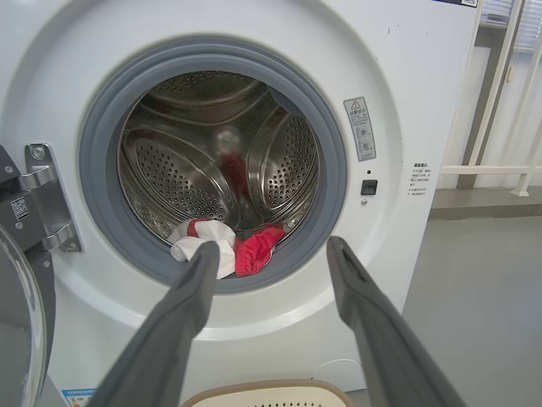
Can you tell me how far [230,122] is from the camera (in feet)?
2.023

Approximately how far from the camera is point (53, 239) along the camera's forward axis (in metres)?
0.307

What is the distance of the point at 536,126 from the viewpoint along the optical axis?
4.013 feet

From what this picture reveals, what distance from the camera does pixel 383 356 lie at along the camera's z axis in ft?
0.200

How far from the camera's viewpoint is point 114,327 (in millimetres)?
380

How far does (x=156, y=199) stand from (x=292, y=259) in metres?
0.424

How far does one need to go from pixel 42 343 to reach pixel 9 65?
244 mm

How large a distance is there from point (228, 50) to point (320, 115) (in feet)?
0.399

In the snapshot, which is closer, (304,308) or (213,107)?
(304,308)

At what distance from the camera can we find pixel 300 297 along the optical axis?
1.400ft

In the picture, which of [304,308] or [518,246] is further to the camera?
[518,246]

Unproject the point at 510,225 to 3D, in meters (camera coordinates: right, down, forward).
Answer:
(1.090, 0.103, 1.189)

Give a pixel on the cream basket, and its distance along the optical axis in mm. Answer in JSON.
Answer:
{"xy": [270, 393], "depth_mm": 432}

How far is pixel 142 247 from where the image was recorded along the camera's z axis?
1.200 ft

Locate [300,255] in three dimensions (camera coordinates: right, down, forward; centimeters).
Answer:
(4.2, 7.6, 39.6)

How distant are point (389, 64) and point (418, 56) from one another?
0.035m

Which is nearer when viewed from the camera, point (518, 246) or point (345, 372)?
point (345, 372)

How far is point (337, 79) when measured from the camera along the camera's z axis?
0.303 m

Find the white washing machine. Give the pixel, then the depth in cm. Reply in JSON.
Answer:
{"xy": [428, 102], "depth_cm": 31.2}
